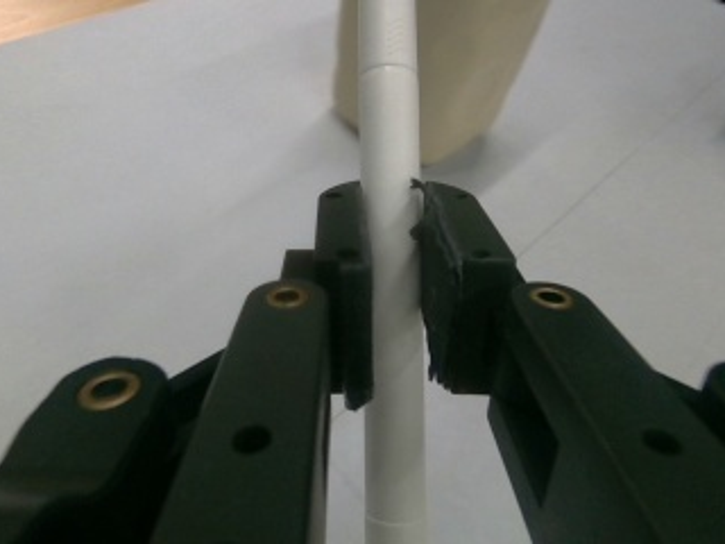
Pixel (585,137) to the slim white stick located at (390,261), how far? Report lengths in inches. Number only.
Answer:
10.8
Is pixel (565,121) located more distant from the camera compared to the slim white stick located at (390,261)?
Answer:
Yes.
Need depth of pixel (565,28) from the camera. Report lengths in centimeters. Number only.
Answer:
39.5
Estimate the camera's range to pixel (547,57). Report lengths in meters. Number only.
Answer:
0.366
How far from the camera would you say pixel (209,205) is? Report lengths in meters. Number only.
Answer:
0.243
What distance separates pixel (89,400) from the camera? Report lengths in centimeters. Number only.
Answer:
6.0
